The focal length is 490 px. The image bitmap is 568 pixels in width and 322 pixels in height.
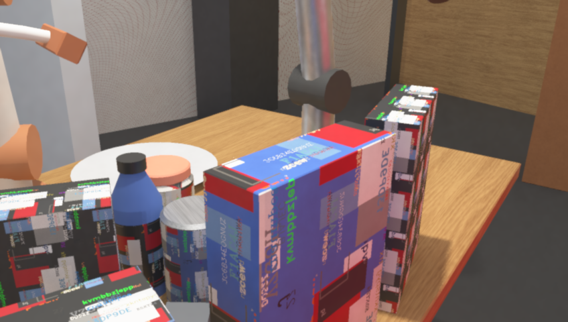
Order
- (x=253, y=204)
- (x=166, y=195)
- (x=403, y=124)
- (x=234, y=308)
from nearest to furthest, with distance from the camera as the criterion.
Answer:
(x=253, y=204) → (x=234, y=308) → (x=403, y=124) → (x=166, y=195)

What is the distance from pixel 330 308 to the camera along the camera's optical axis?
0.425 m

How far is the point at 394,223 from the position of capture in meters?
0.500

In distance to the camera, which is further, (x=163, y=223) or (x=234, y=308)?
(x=163, y=223)

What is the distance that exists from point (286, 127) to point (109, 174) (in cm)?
42.5

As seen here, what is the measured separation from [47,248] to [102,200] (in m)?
0.056

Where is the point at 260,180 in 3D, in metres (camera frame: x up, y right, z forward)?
(-0.013, -0.016, 0.333)

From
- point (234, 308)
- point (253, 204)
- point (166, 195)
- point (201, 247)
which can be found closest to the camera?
point (253, 204)

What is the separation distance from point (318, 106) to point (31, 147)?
1.385 feet

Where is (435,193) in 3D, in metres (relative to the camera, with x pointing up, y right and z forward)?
(-0.054, 0.253, 0.823)

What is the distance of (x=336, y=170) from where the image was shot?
374 mm

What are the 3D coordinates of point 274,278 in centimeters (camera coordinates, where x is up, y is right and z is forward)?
(-8.3, -0.6, 35.0)

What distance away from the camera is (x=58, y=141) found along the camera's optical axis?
1693mm

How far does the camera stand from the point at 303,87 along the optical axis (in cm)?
77.6

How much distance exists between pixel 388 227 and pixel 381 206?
0.217 feet

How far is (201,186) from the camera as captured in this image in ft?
2.733

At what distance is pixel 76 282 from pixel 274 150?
0.204 metres

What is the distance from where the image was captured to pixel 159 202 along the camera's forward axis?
0.527 meters

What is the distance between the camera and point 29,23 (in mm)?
1577

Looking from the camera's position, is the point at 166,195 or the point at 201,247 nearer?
the point at 201,247

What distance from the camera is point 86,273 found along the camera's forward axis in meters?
0.418

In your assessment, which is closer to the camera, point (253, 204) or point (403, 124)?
point (253, 204)
